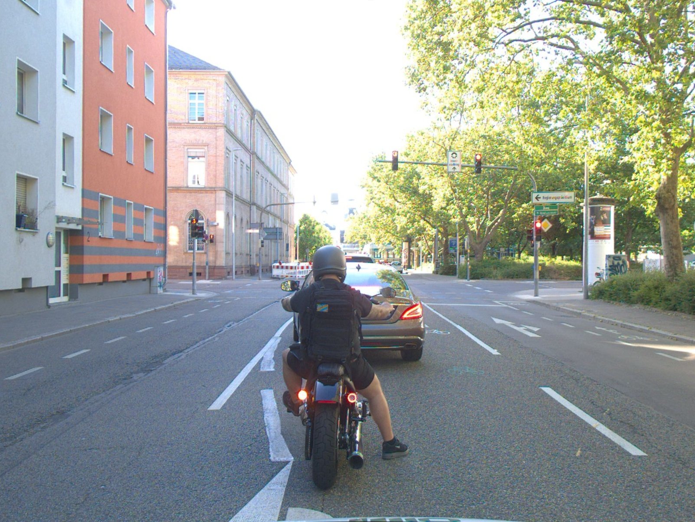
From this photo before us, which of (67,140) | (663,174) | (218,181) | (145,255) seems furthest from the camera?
(218,181)

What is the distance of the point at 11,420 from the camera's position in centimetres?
702

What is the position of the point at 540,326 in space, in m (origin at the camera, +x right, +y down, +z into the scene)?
(4.59, 1.48, 16.53)

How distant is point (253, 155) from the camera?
60.8 m

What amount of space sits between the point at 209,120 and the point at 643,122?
3627 cm

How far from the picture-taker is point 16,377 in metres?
9.46

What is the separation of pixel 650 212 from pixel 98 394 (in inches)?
840

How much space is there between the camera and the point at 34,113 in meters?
18.9

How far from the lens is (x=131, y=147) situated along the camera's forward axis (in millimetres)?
26910

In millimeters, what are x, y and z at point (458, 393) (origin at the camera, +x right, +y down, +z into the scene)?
(1286, 1454, 8072)

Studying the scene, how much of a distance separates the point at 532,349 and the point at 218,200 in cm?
3857

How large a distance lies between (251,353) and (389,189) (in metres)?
66.7

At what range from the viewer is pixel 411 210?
73.2 meters

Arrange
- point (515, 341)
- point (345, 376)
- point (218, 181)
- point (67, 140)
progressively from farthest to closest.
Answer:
1. point (218, 181)
2. point (67, 140)
3. point (515, 341)
4. point (345, 376)

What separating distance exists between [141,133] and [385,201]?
1992 inches

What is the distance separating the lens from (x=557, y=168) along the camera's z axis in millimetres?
50497

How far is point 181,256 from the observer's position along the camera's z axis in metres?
48.5

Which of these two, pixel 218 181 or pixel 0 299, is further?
pixel 218 181

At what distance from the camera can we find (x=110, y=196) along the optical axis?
24.3 meters

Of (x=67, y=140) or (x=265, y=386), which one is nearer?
(x=265, y=386)

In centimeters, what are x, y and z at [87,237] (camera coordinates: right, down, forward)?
(-818, -70, 2238)

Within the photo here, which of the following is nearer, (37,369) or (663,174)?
(37,369)

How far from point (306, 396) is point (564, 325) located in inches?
540
